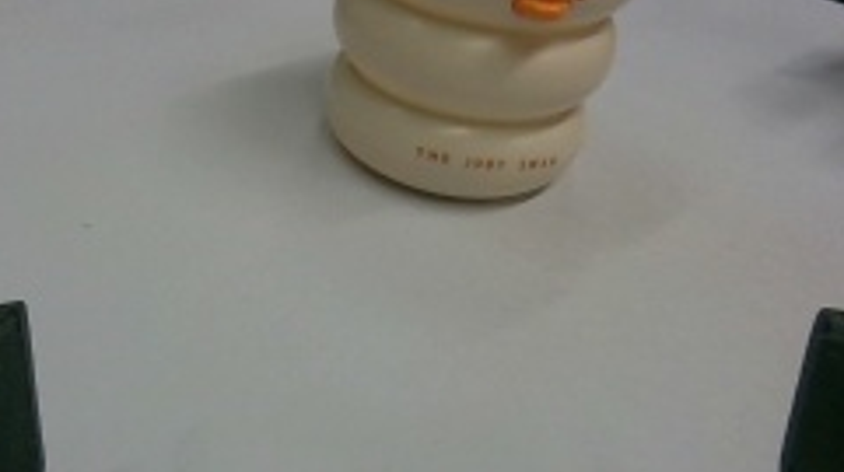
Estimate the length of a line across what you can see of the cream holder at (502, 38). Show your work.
True size ≈ 9.3 cm
Edges: (338, 25), (610, 48)
Apparent size = sqrt((610 - 338)^2 + (48 - 25)^2) = 273 px
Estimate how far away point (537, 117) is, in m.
0.260
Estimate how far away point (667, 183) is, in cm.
31.3
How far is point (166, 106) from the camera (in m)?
0.310
